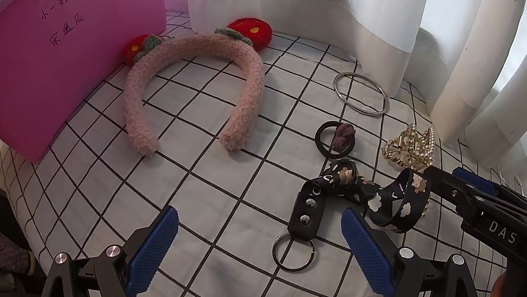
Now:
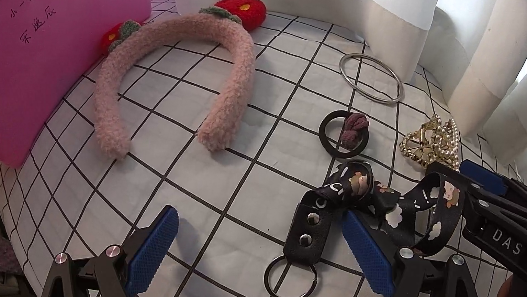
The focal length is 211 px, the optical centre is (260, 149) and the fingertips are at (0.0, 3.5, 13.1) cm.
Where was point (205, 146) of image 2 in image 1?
[225, 147]
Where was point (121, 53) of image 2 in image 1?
[145, 64]
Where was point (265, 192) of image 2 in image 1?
[273, 183]
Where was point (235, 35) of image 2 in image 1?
[247, 56]
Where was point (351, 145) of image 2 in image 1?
[341, 149]
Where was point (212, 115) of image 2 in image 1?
[232, 122]
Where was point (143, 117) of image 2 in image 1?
[168, 121]
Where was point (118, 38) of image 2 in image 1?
[141, 50]
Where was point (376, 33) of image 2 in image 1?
[366, 54]
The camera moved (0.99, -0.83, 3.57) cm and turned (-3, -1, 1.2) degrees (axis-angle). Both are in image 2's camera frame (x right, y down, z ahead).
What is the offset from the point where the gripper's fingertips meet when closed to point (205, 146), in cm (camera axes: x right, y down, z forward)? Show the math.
Match in image 1: (225, 147)
Lens distortion: small
With the camera's turn undone = (225, 147) rotated by (3, 1, -1.2) degrees = (229, 137)
Disparity in x = 229 - 205 = 24 px
Pixels from centre = 229 - 260 = -31 px
Depth = (focal length * move right - pixels from centre * move ahead) / disparity = (211 * 0.99 - (-31) * 3.57) / 24 = (208.89 - (-110.67)) / 24 = 319.56 / 24 = 13.3 cm
Right of the camera = (x - centre x) * depth / focal length = (205 - 260) * 13.3 / 211 = -3.5 cm
Down from the camera = (y - centre y) * depth / focal length = (146 - 149) * 13.3 / 211 = -0.2 cm
Offset = (right, down, depth) - fingertips = (-3.5, -0.2, 13.3) - (0.0, 3.5, 13.1) = (-3.5, -3.7, 0.2) cm
Between the fingers? no
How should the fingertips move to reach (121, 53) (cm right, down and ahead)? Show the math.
Match in image 1: (145, 64)
Lens distortion: too large to triangulate
Depth by eye ≈ 15.6 cm
Right of the camera ≈ -13.5 cm
Down from the camera ≈ -9.2 cm
Offset = (right, down, depth) - fingertips = (-13.5, -9.2, 15.6) - (0.0, 3.5, 13.1) = (-13.5, -12.7, 2.5) cm
Between the fingers? no
